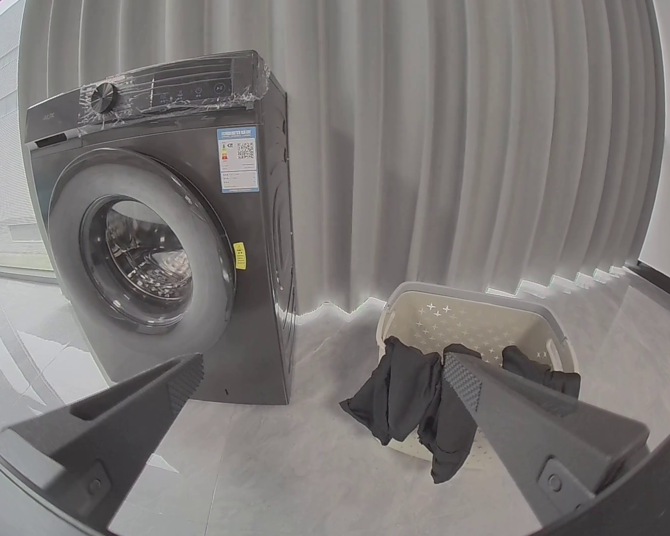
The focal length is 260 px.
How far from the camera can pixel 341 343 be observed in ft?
3.144

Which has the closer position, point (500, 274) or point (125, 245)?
point (125, 245)

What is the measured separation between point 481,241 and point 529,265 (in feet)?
1.336

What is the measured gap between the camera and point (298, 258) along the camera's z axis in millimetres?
934

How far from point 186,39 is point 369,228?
37.72 inches

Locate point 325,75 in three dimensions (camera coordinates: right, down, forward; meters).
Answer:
(-0.025, -0.631, 0.716)

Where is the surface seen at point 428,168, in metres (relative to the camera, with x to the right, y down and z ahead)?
(0.326, -0.333, 0.827)

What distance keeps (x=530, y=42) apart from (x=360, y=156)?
860mm

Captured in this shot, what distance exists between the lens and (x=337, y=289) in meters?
1.079

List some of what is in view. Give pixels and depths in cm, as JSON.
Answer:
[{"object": "basket", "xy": [483, 323], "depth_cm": 61.0}]

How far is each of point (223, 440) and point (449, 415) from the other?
0.561m

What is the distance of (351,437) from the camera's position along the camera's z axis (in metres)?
0.638

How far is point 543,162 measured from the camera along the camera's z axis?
85.1 centimetres

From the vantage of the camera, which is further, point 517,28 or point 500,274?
point 500,274

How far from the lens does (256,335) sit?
568 mm

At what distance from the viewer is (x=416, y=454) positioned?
1.846ft

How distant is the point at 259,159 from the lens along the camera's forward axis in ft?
1.311

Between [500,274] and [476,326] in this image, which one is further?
[500,274]
